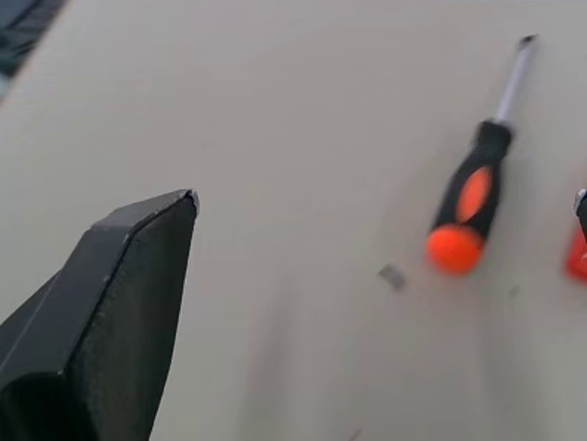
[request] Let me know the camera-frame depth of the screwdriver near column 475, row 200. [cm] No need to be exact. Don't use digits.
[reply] Twenty-three centimetres.
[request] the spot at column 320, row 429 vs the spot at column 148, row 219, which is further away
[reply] The spot at column 320, row 429.
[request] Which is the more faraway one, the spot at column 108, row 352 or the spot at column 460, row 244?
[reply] The spot at column 460, row 244.
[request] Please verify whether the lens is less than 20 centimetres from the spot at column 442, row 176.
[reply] No.
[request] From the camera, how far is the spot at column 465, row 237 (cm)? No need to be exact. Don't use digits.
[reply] Twenty-two centimetres.
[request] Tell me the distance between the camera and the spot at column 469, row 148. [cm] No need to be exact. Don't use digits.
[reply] Twenty-seven centimetres.
